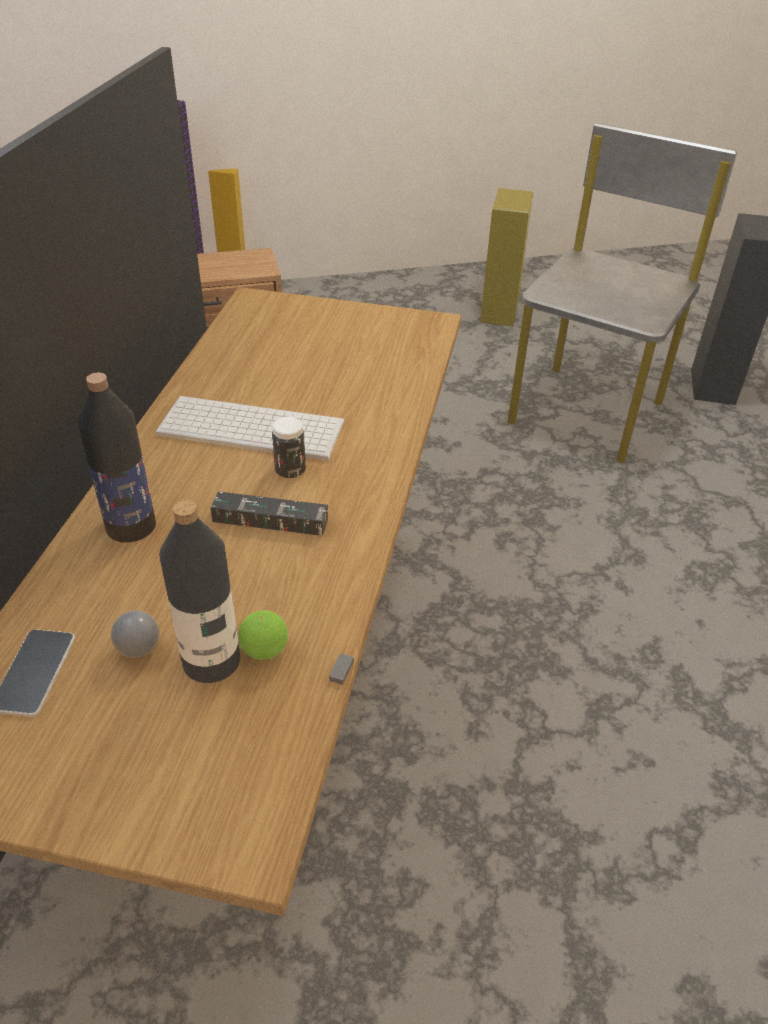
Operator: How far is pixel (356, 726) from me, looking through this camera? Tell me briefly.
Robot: Roughly 1.97m from the viewpoint.
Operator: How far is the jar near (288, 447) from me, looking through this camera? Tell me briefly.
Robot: Roughly 1.60m from the viewpoint.
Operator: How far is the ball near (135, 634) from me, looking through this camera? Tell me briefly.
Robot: Roughly 1.28m from the viewpoint.
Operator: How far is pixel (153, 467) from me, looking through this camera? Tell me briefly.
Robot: Roughly 1.67m from the viewpoint.
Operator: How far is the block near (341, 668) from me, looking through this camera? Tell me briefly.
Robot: Roughly 1.30m from the viewpoint.
